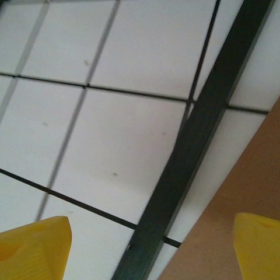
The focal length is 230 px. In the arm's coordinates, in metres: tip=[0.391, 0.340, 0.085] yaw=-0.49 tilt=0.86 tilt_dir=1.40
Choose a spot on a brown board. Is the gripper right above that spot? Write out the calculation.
Brown board: at (274, 164)
Spot straight below the gripper: (186, 225)
Offset right in the image: about 0.059 m
Offset up in the image: about 0.035 m
Image right, in the arm's axes = (cos(yaw), sin(yaw)) = (cos(-0.49), sin(-0.49)) = (0.882, -0.471)
Image up, in the arm's axes = (-sin(yaw), cos(yaw)) = (0.471, 0.882)
Move = offset right * image right + offset up * image up = 0.059 * (0.882, -0.471) + 0.035 * (0.471, 0.882) = (0.069, 0.003) m
Goal = tip + move = (0.391, 0.340) + (0.069, 0.003) = (0.460, 0.343) m
Distance to move = sqrt(0.069^2 + 0.003^2) = 0.069 m
Lined up (within 0.02 m)? 0.069 >= 0.02, so no
